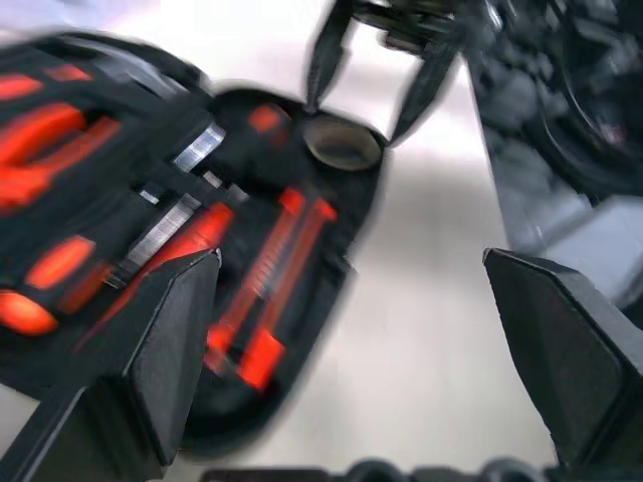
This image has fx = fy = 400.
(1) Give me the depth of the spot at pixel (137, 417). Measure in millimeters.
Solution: ~63 mm.
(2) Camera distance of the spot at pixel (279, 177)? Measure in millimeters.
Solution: ~251 mm.
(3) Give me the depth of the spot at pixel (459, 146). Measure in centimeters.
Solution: ~36.9 cm.
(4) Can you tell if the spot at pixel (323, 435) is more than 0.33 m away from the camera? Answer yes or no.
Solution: No.
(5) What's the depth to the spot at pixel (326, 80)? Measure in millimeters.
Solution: ~239 mm.
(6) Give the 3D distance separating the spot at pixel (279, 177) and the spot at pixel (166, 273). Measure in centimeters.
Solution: ~17.7 cm.
